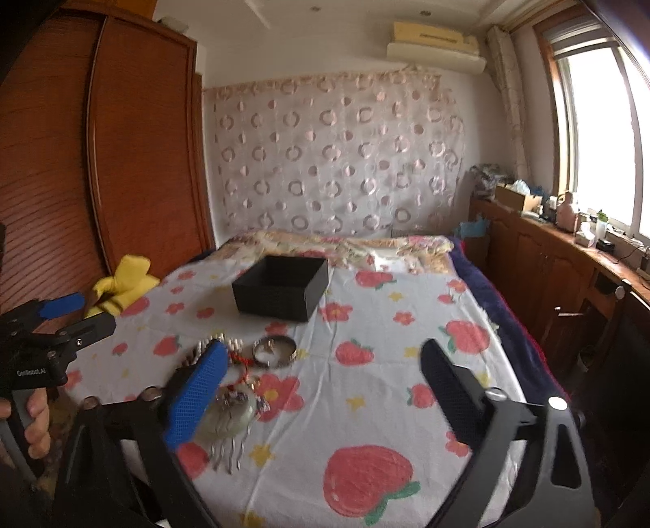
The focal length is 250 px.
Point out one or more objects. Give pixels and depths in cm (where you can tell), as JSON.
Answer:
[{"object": "wooden wardrobe", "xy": [122, 142]}, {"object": "cluttered wooden cabinet", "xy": [569, 252]}, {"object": "pale green bangle", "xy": [232, 410]}, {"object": "yellow plush toy", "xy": [122, 288], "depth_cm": 62.2}, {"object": "strawberry-print bed sheet", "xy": [366, 386], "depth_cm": 25.9}, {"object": "black open box", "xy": [280, 293], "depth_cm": 35.7}]

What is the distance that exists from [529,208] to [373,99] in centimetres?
150.8

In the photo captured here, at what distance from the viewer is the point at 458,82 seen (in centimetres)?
149.5

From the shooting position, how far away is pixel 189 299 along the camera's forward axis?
44.7 cm

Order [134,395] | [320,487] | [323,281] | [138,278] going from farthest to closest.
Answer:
[138,278] → [323,281] → [134,395] → [320,487]

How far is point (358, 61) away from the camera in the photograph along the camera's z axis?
1.57m

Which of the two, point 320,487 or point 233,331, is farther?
point 233,331

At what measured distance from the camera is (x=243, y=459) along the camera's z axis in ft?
0.58

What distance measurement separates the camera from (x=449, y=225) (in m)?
2.08

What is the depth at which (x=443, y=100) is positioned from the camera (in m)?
1.61

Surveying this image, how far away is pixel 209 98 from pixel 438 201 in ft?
7.84

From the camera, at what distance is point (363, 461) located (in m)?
0.17

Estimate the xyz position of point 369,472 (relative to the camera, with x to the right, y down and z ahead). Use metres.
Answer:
(0.040, 0.172, 0.165)

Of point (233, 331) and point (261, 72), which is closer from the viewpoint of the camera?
point (233, 331)

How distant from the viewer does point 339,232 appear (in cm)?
227.9

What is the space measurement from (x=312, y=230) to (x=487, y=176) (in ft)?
5.51

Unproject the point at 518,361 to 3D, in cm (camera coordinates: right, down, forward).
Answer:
(60.5, 27.3, 56.9)

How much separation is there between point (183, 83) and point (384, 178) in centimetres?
172.5
